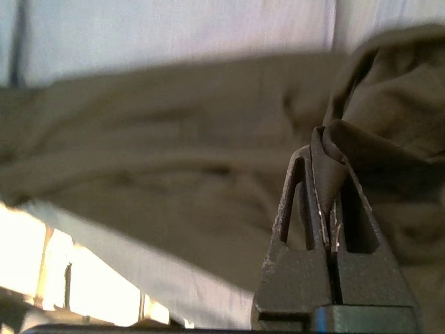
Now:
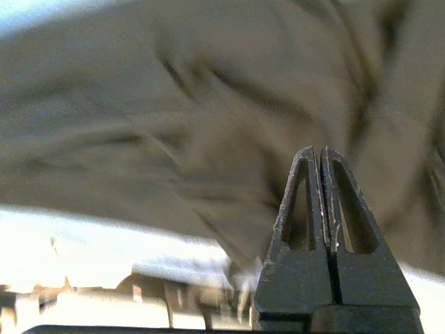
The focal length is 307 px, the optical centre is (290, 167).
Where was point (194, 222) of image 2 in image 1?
[252, 267]
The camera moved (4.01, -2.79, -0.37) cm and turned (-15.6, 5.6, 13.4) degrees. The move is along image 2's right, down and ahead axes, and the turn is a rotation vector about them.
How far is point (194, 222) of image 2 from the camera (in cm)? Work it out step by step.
Same point in image 1: (252, 267)
Lens distortion: small
Without the rotation = (252, 267) rotated by (15.6, -5.6, -13.4) degrees = (238, 191)
Parallax in x = 238 − 194 = 44 px
Pixels from centre = 238 − 290 = -52 px
Depth = (focal length × move right − pixels from centre × move ahead) / parallax = (307 × 4.01 − (-52) × (-0.37)) / 44 = (1231.07 − 19.24) / 44 = 1211.83 / 44 = 27.5 cm
